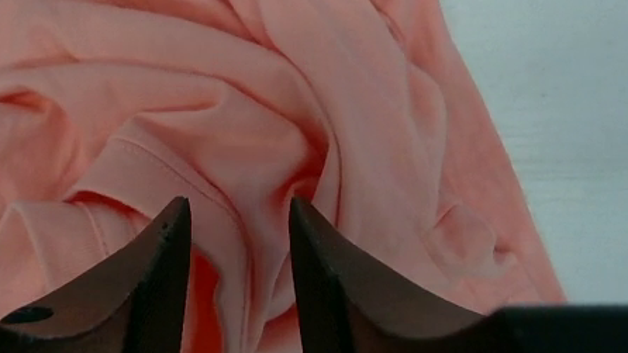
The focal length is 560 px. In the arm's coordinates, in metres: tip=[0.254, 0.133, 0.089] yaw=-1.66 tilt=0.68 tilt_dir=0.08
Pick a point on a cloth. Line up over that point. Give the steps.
Cloth: at (227, 42)
Spot straight below the gripper: (252, 171)
Gap right in the picture ≈ -0.011 m
Gap up in the picture ≈ 0.039 m
Picture right, in the arm's axes = (cos(yaw), sin(yaw)) = (cos(-1.66), sin(-1.66)) = (-0.089, -0.996)
Picture up, in the arm's axes = (-sin(yaw), cos(yaw)) = (0.996, -0.089)
Move = gap right × picture right + gap up × picture up = -0.011 × (-0.089, -0.996) + 0.039 × (0.996, -0.089) = (0.040, 0.007) m
New position = tip + move = (0.254, 0.133) + (0.040, 0.007) = (0.294, 0.140) m
Length of the move = √(0.040² + 0.007²) = 0.041 m
Lined up to begin with (within 0.02 m)? 0.041 ≥ 0.02, so no
